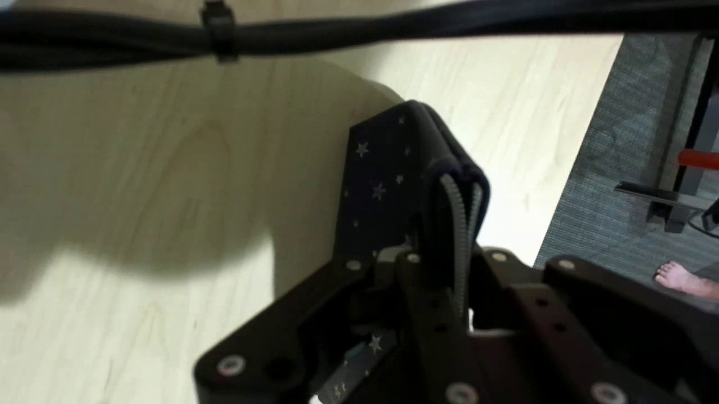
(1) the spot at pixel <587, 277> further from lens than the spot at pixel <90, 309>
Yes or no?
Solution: No
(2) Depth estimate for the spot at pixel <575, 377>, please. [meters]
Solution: Maybe 0.073 meters.
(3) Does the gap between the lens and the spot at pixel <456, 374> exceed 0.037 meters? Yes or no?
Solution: Yes
